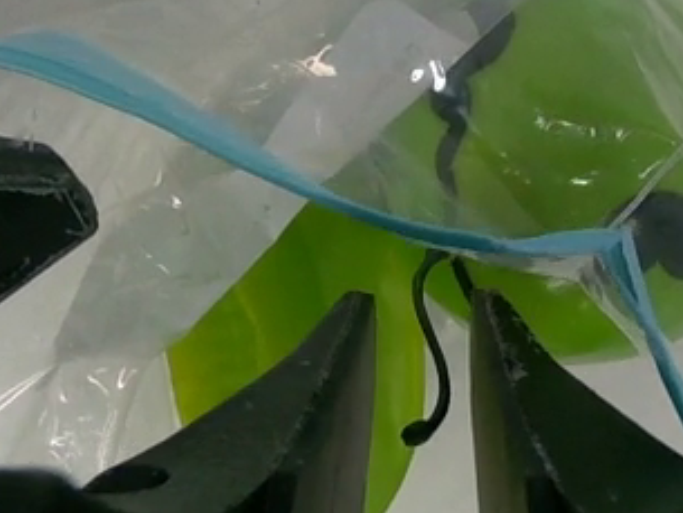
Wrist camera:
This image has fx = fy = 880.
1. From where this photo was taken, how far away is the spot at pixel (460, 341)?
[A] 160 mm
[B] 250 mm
[B]
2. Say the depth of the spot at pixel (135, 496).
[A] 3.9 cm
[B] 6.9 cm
[B]
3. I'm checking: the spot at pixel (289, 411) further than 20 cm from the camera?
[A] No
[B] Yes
[A]
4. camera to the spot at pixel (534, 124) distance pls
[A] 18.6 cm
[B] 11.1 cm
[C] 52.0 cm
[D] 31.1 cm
[A]
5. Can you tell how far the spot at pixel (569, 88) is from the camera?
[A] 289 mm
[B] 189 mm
[B]
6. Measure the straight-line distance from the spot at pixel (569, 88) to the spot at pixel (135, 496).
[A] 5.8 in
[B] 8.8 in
[A]
